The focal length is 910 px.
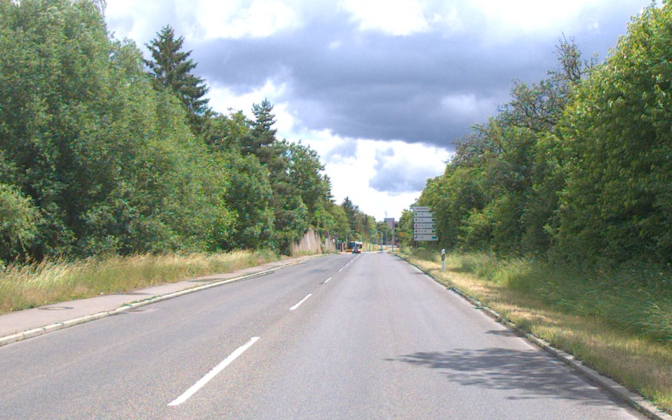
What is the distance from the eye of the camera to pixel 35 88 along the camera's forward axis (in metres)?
37.1

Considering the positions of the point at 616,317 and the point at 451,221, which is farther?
the point at 451,221

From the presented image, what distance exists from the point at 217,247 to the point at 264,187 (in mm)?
11508

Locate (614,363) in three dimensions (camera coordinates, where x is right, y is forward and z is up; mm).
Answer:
(3127, 10048, -1637)

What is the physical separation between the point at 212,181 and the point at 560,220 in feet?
67.4

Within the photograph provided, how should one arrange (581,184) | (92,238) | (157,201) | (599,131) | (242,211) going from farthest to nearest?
(242,211)
(157,201)
(92,238)
(581,184)
(599,131)

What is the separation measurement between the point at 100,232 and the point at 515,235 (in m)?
19.0

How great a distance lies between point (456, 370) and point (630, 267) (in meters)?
14.0

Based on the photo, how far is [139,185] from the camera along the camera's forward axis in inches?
1517

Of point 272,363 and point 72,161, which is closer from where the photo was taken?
point 272,363

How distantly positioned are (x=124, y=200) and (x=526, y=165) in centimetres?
1939

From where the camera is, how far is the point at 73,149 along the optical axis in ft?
121

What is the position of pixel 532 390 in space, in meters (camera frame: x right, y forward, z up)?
(2.06, 9.43, -1.80)

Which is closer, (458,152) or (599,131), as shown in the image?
(599,131)

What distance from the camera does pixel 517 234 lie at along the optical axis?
43315 millimetres

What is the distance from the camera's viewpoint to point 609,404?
8.48m

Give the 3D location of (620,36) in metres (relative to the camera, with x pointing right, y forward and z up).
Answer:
(6.90, 21.88, 4.01)

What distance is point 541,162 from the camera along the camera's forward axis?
1480 inches

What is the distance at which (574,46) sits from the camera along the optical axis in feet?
144

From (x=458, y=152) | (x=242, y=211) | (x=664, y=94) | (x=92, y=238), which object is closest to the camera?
(x=664, y=94)

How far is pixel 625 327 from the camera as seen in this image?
15.1 m

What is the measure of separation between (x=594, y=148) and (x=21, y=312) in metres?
15.4

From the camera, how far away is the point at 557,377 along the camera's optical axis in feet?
33.9
